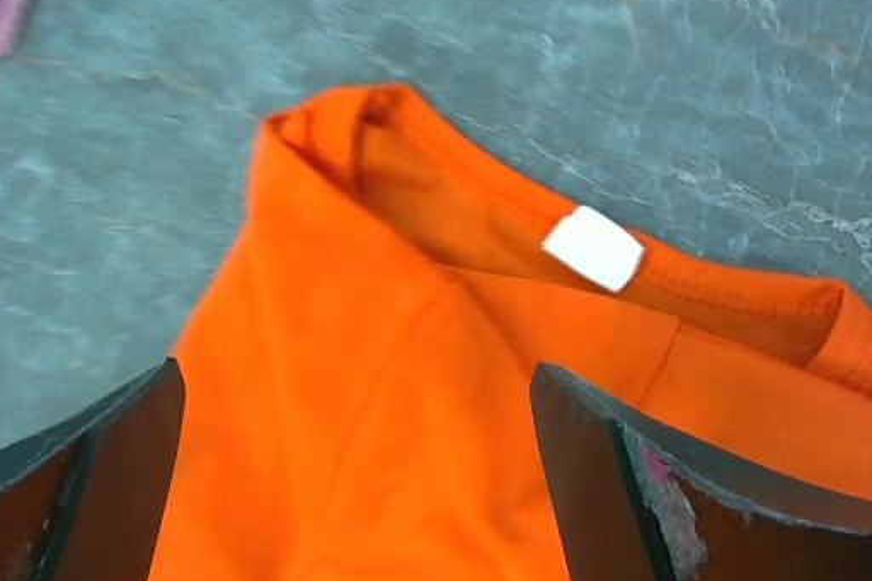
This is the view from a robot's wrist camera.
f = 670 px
What's the depth to the orange cloth at (x=358, y=539)? (Unit: inches) 8.6
